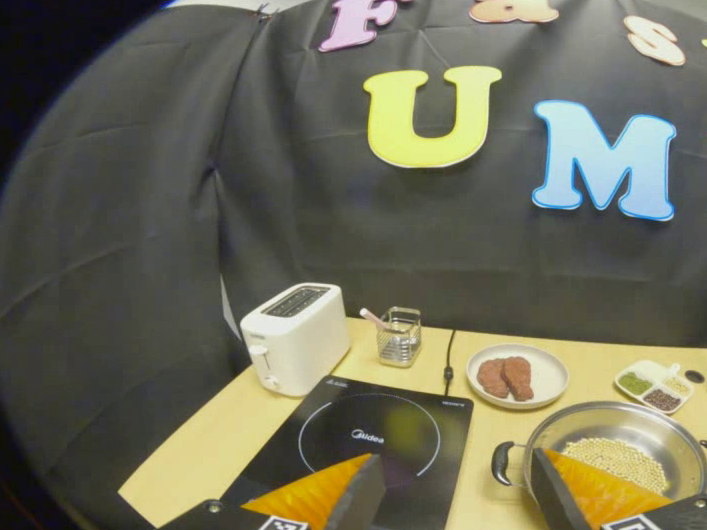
* **the spot at pixel (x=621, y=270) camera distance (cm):** 59.6
* **direct distance the spot at pixel (x=416, y=360)–the spot at pixel (x=199, y=225) (cm):** 81.7
* **farther from viewpoint the spot at pixel (x=288, y=172) vs the spot at pixel (x=416, y=360):** spot at pixel (x=288, y=172)
* **farther item, the spot at pixel (x=251, y=264) vs the spot at pixel (x=283, y=386):** spot at pixel (x=251, y=264)
* **distance between the spot at pixel (x=309, y=228) and the spot at pixel (x=621, y=270) (cm):** 88.2
